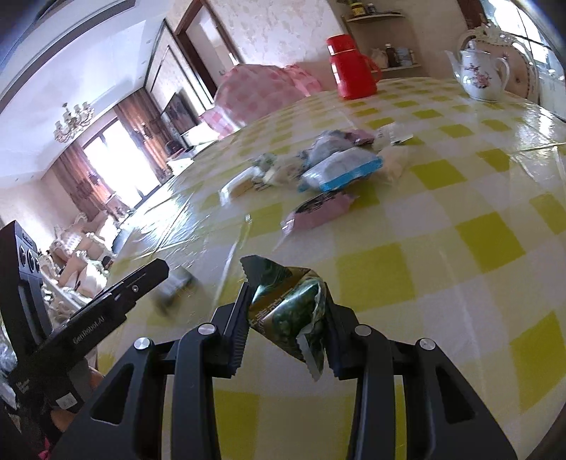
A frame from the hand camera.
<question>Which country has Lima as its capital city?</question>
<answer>Peru</answer>
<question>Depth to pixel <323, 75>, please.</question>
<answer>1148 millimeters</answer>
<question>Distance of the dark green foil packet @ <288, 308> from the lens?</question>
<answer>87 millimeters</answer>
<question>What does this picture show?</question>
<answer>A black robotic gripper is holding a crumpled, shiny wrapper above a checkered table with more wrappers lying on it.</answer>
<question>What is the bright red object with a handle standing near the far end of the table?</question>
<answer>A red jug or pitcher</answer>
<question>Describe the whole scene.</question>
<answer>A black gripper holds a crumpled, shiny dark green wrapper over a table with a yellow-green and pale checkered covering. Further along the table are a pile of wrappers, a red jug and a white teapot-like vessel with a floral decoration. The room behind has a chandelier, a bright window with curtains and a chair draped with pink checked fabric.</answer>
